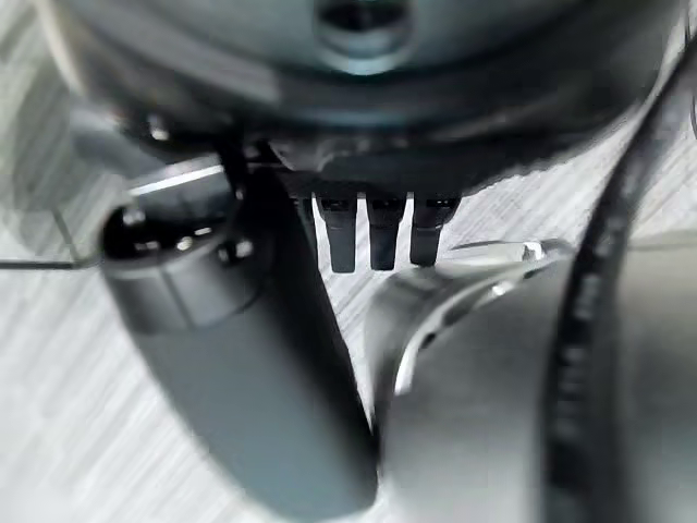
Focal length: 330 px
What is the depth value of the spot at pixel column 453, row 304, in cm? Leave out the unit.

12.4

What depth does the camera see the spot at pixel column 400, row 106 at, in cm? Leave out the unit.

5.0

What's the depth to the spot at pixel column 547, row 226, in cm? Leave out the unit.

58.8

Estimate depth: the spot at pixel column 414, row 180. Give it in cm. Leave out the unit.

7.0

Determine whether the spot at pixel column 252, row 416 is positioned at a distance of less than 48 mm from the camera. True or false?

False.

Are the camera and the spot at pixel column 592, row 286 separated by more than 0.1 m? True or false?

False.

